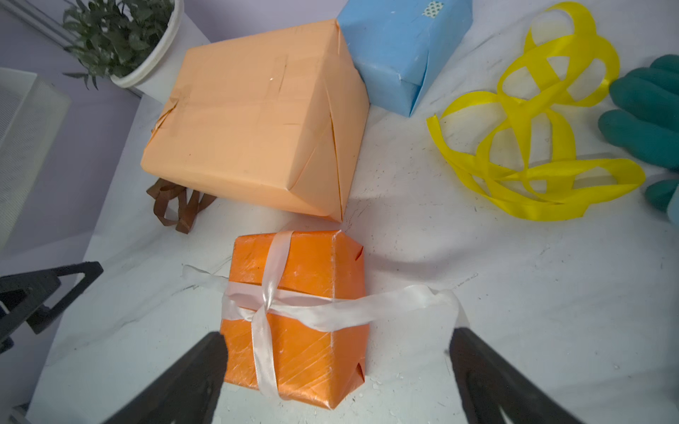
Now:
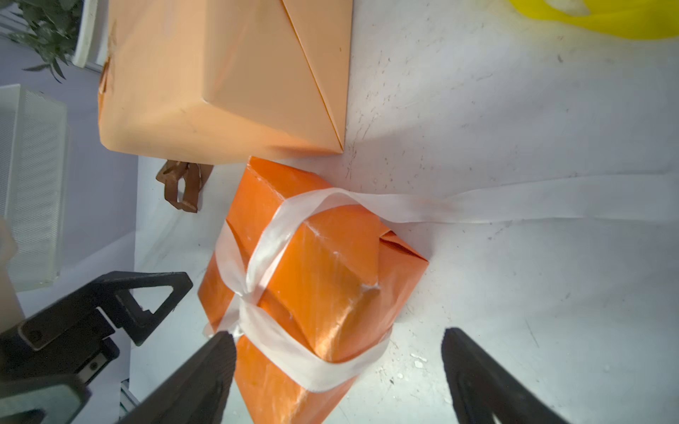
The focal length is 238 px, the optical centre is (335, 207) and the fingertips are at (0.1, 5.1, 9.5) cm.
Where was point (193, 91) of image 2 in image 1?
[278, 181]
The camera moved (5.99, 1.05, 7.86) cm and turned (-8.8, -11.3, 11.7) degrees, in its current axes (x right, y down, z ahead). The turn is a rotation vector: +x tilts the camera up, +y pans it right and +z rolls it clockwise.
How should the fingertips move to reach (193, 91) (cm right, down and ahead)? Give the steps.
Same point in image 1: (278, 181)
Lens distortion: small
Corrected for the turn = (278, 181) rotated by (8.8, 11.3, -11.7) degrees = (317, 152)
Disparity in x = 317 - 193 = 124 px
Pixels from centre = 317 - 335 = -18 px
Depth = (focal length * move right - pixels from centre * move ahead) / disparity = (238 * 5.99 - (-18) * 7.86) / 124 = (1425.62 - (-141.48)) / 124 = 1567.1 / 124 = 12.6 cm
Right of the camera: about -7.5 cm
Down from the camera: about -5.8 cm
Offset = (right, down, depth) - fingertips = (-7.5, -5.8, 12.6) - (0.1, 5.1, 9.5) = (-7.6, -10.9, 3.1) cm
If I closed now, would that point be between the fingertips? no
